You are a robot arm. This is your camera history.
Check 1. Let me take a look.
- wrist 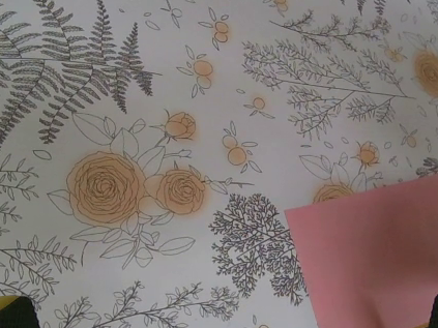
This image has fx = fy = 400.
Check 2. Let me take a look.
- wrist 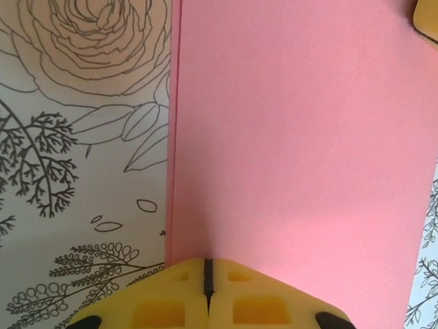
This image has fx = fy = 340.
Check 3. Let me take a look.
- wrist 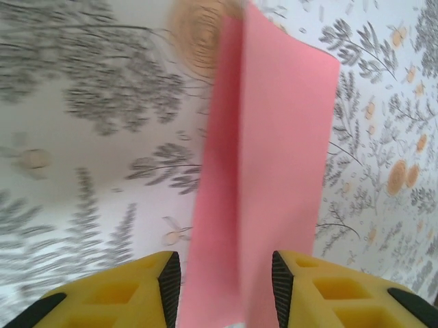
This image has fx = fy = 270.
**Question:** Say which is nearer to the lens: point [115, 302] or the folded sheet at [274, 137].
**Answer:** Point [115, 302]

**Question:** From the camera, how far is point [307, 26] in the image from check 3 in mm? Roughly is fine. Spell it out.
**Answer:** One hundred fifty-nine millimetres

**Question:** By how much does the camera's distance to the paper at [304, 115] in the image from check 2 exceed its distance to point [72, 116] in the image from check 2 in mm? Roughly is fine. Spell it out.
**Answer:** Twenty-one millimetres

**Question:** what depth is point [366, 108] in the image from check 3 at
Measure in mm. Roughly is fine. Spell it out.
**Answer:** Two hundred eighteen millimetres

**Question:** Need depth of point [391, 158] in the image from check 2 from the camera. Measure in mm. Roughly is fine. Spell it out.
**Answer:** One hundred nine millimetres

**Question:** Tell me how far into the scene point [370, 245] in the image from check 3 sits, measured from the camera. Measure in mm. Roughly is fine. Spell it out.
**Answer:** Two hundred eighty-seven millimetres

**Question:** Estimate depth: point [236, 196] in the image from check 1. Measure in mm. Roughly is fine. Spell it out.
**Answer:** Two hundred forty-two millimetres

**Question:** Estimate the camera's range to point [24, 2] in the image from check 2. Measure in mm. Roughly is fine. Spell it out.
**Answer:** Sixty-two millimetres

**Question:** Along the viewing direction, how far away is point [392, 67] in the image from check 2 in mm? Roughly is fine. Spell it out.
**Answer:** Ninety-nine millimetres

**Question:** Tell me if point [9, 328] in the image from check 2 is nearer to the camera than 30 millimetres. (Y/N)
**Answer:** N

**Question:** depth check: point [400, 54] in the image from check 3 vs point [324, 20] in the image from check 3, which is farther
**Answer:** Point [400, 54] in the image from check 3

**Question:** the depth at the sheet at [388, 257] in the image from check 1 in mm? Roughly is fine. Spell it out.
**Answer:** Two hundred sixty-nine millimetres

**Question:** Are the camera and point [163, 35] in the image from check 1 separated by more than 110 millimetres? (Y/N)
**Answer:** Y

